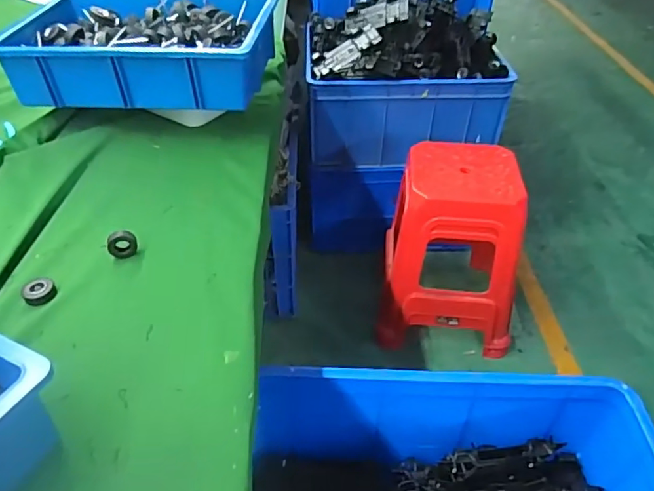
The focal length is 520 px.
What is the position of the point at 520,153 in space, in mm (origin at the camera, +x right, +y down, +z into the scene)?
(887, -421, 2385)

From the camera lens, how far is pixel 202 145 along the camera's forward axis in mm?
894

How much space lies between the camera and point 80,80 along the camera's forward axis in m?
0.836

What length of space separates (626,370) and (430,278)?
24.16 inches

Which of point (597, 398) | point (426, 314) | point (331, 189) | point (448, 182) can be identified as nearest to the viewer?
point (597, 398)

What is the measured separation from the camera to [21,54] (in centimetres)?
80.0

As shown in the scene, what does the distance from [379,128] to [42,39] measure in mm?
842

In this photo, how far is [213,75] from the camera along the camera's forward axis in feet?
2.680

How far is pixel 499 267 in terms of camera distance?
128.4 cm

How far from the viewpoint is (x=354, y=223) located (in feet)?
5.508

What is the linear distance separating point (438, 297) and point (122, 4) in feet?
3.179

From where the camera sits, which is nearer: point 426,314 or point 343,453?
point 343,453

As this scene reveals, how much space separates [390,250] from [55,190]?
906 millimetres

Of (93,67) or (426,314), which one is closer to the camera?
(93,67)

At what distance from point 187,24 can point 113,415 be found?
629mm

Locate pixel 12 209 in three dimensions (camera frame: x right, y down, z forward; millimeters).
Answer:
(-454, -52, 745)

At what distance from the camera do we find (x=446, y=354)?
143.0cm

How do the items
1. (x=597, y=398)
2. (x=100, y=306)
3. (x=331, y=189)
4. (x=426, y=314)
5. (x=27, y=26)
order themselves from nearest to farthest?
(x=100, y=306), (x=597, y=398), (x=27, y=26), (x=426, y=314), (x=331, y=189)

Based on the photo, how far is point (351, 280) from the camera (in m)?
1.745

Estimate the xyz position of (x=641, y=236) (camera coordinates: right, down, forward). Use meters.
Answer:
(1.090, -0.032, 1.808)

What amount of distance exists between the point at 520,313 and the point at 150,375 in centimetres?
122.1

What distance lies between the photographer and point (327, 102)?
4.587ft

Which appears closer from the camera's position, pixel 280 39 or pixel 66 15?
pixel 66 15
